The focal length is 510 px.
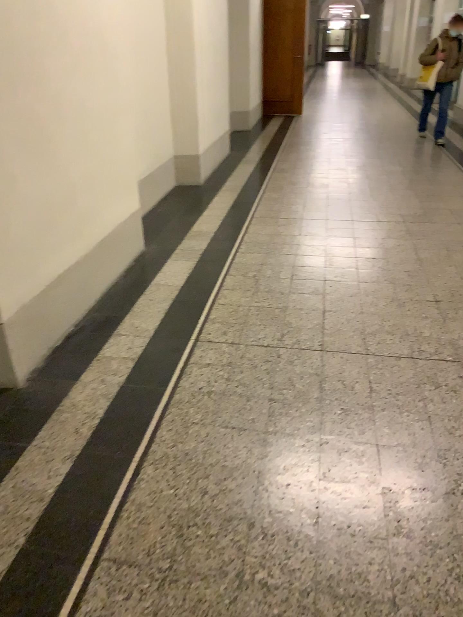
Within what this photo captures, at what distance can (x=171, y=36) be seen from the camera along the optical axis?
4586mm

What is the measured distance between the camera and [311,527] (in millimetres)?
1530

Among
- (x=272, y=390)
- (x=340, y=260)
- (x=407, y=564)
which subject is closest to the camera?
(x=407, y=564)

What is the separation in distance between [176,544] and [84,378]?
0.99 metres

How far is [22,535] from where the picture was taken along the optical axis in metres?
1.52

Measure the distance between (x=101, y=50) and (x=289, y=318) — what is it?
1746 mm

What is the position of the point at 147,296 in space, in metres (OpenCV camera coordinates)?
(-0.48, -0.03, 2.95)

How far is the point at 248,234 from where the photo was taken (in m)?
3.90

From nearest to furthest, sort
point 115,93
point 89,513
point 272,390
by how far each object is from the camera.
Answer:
point 89,513, point 272,390, point 115,93

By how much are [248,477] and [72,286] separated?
57.1 inches

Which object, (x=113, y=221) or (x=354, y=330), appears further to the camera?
(x=113, y=221)

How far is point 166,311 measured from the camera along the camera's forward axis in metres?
2.79

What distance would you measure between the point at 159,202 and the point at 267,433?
3337 millimetres

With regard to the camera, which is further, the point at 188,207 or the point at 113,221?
the point at 188,207

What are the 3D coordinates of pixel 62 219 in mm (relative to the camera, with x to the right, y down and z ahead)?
(-813, -400, 2482)

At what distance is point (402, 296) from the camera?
9.55 ft

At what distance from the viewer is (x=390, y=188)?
497 centimetres

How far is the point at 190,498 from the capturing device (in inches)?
64.2

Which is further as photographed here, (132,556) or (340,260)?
(340,260)

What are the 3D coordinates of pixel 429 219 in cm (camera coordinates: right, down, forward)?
(161, -67, 415)

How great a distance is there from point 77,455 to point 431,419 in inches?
52.5

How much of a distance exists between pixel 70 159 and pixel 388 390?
6.04 ft

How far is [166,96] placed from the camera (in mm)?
4797
